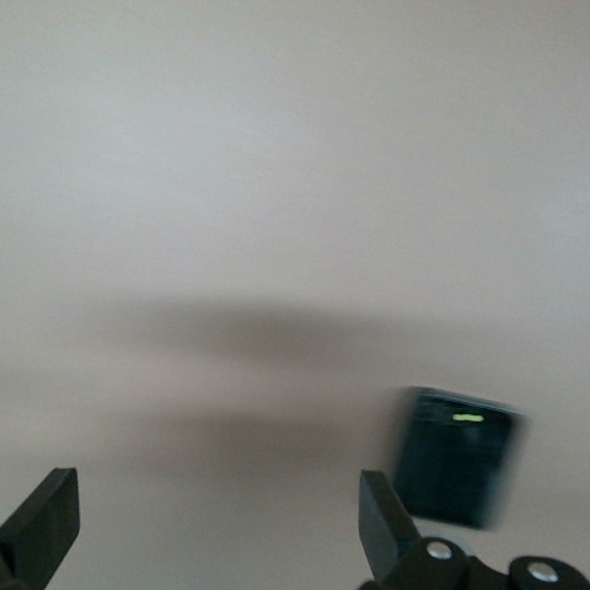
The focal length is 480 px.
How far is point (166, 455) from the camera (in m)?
0.31
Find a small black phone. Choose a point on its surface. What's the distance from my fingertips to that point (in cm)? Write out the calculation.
Where the fingertips would meet: pixel (219, 480), depth ≈ 16.4 cm
Small black phone: pixel (449, 476), depth ≈ 29.4 cm
Forward = object depth − fingertip depth = 29.4 − 16.4 = 13.0 cm
Right of the fingertips ≈ 13.4 cm
Down from the fingertips ≈ 4.7 cm
Distance = √(forward² + right² + down²) = √(13.0² + 13.4² + 4.7²) = 19.3 cm
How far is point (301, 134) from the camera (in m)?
0.28
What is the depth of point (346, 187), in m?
0.28
